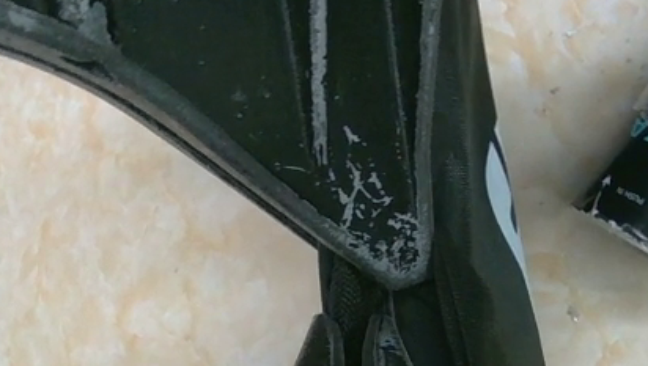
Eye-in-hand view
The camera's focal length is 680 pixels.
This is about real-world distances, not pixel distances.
Point (x=140, y=129) and point (x=590, y=3) sit about 0.290 metres from each other.
As far as I can tell, point (x=203, y=135) is 0.119 metres from the camera.
From the viewpoint of this photo, point (x=590, y=3) is 0.343 metres away.
Relative to the camera, point (x=140, y=129) sits at a depth of 0.468 metres.
The camera sees point (x=197, y=341) at a depth of 0.419 metres.
Point (x=376, y=107) lies at roughly 0.130 metres from the camera.
Point (x=228, y=32) sits 0.118 metres from the camera.
Measured point to point, point (x=203, y=135) and point (x=228, y=32) are 0.018 metres apart.
